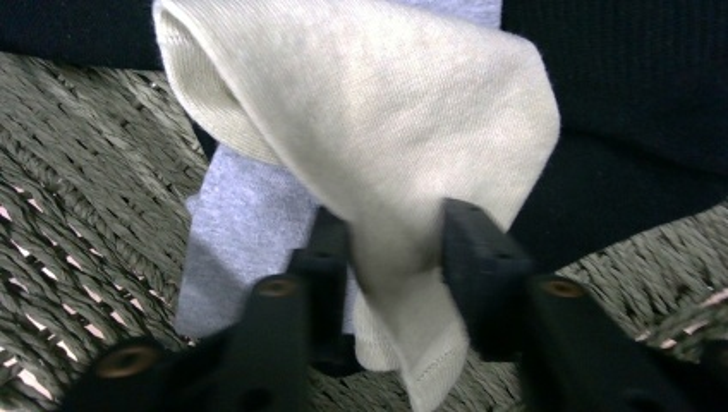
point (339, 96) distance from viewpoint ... 7.5 cm.
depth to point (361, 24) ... 7.4 cm.
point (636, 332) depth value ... 14.2 cm.
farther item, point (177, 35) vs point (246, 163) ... Point (246, 163).
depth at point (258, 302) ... 6.4 cm.
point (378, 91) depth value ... 7.7 cm.
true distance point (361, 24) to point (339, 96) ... 1.5 cm.
